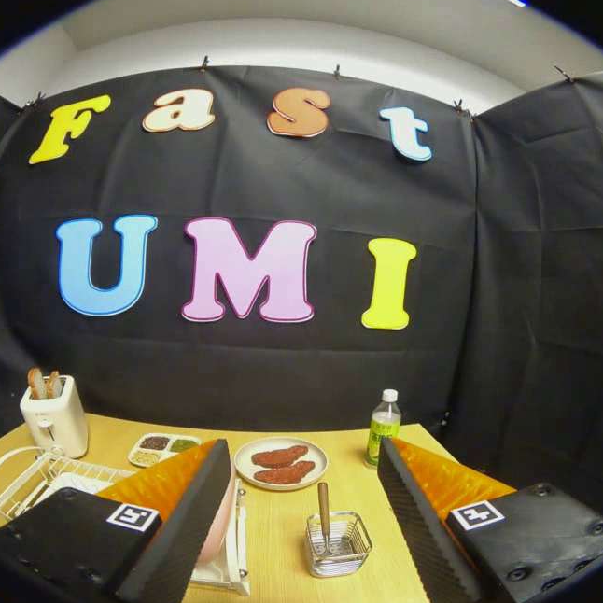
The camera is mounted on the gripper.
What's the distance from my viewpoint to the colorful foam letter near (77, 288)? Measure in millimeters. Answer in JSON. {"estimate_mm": 650}
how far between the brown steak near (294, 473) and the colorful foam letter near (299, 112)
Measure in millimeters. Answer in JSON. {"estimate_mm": 1112}
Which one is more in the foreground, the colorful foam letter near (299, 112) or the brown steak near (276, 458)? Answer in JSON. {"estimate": "brown steak"}
